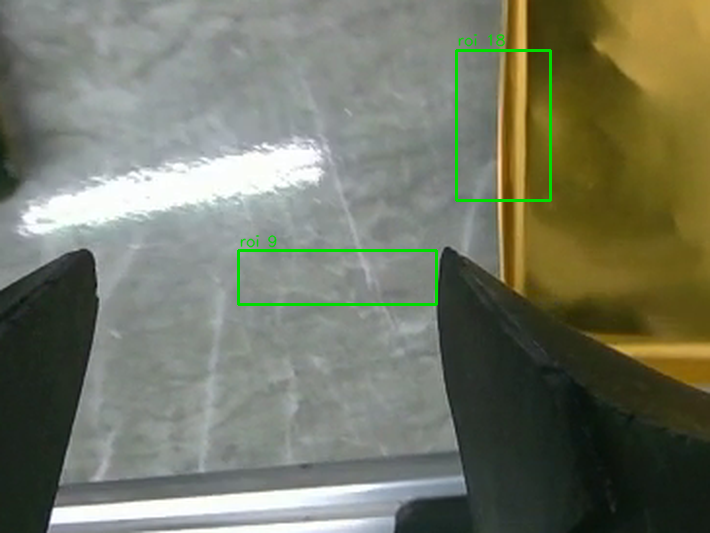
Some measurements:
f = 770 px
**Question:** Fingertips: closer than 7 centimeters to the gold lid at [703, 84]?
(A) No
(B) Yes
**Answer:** A

